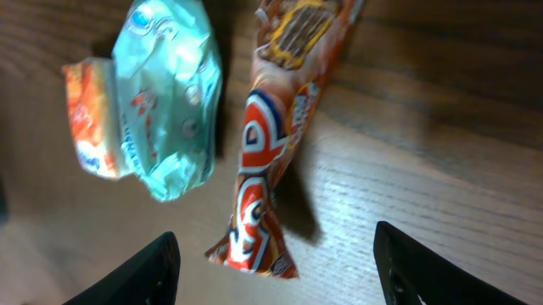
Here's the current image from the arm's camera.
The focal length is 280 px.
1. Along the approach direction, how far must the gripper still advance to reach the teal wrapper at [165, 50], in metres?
About 0.057 metres along the axis.
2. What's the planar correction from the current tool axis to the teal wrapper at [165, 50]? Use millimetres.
Aligning the claw with the teal wrapper at [165, 50] in the tool frame takes 46 millimetres left and 61 millimetres up.
